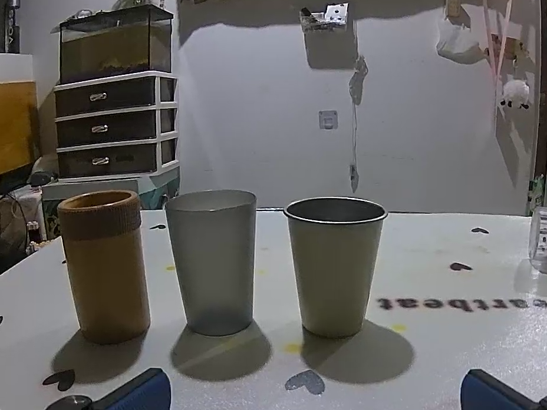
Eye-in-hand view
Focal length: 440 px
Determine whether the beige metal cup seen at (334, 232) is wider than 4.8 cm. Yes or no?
Yes

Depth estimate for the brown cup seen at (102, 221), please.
31.2 cm

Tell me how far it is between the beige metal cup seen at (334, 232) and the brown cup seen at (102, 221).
18.0 cm

